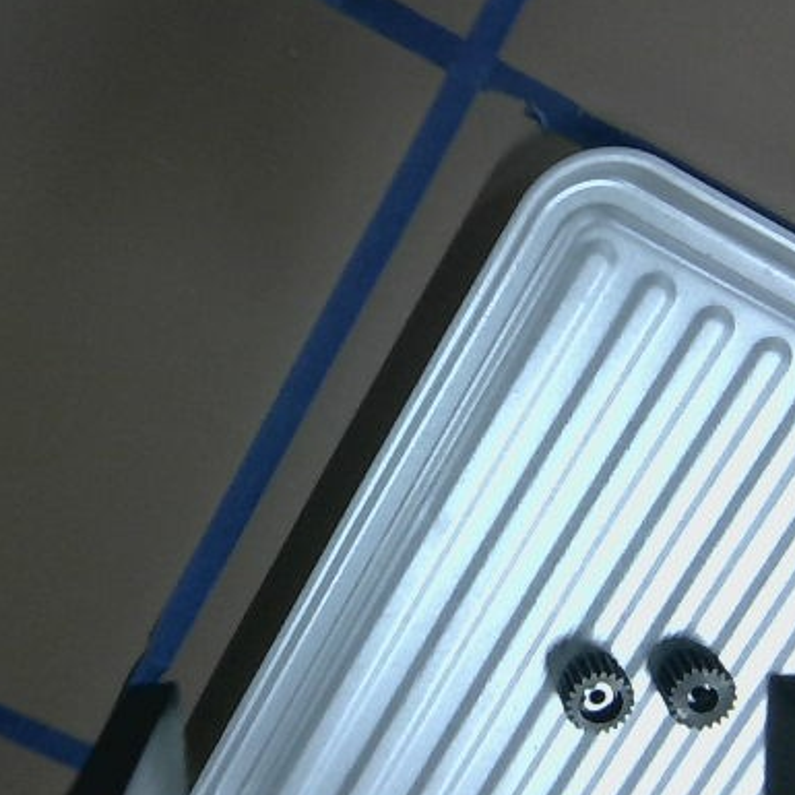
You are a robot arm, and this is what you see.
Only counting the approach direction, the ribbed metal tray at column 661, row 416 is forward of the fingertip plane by 12.7 centimetres.
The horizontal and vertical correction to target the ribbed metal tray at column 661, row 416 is 6.6 centimetres to the right and 2.6 centimetres up.
